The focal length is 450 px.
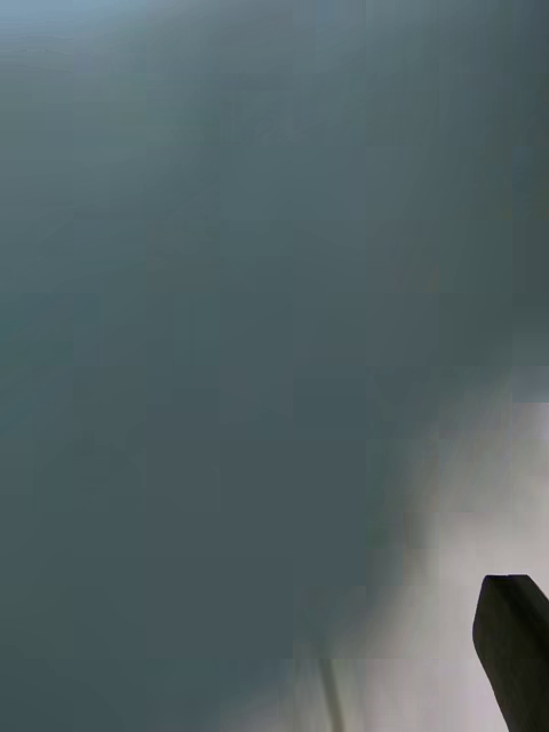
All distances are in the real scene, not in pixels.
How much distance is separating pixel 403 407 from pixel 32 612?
0.12 m

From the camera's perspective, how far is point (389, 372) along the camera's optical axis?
0.12 metres

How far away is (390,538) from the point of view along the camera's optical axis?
123 millimetres

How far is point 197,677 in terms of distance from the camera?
0.13 m

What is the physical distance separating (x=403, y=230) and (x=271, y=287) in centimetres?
3.9

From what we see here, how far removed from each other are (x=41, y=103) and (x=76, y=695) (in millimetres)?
172

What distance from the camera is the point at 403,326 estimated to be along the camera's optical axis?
0.390ft

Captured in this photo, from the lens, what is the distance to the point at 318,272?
0.404 ft

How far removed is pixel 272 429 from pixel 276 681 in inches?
2.85

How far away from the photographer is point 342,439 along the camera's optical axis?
123 millimetres

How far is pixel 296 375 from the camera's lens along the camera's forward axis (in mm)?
121

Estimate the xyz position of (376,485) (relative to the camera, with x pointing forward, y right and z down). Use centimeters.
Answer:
(12.3, 3.0, 3.2)

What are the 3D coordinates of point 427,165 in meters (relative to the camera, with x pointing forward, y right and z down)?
(0.121, 0.043, -0.055)

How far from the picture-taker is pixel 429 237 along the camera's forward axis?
0.12 metres

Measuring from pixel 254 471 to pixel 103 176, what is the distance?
3.68 inches

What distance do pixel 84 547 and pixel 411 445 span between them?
97 millimetres

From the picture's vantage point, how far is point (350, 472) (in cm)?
12.3

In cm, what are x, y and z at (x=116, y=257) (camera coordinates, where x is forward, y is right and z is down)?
(12.6, -4.3, -3.1)
